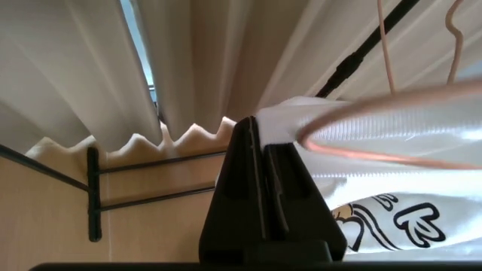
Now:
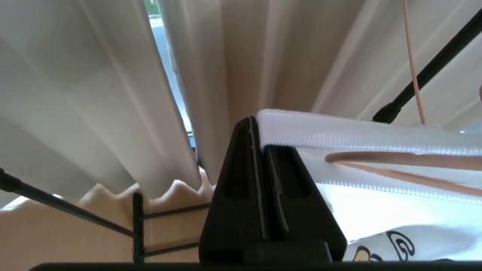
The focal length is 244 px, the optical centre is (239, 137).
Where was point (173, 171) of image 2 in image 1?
[133, 125]
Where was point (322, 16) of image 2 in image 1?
out of view
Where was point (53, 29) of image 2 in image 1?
out of view
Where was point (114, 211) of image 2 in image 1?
[66, 166]
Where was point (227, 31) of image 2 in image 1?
out of view
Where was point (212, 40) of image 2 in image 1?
out of view
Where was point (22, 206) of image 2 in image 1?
out of view
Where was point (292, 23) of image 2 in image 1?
out of view
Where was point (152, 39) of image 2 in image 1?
out of view
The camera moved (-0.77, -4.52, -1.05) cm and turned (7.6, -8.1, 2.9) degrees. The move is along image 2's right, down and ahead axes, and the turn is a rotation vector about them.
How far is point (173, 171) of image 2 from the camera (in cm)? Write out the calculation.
In image 1: (133, 125)
Lens distortion: small
Corrected for the turn = (133, 125) rotated by (-7.6, 8.1, -2.9) degrees = (172, 162)
Disparity in y = 162 − 171 = -9 px, too small to triangulate
Estimated depth ≈ 105.2 cm
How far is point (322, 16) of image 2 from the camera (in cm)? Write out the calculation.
In image 1: out of view, so can't triangulate
Estimated depth ≈ 50.2 cm
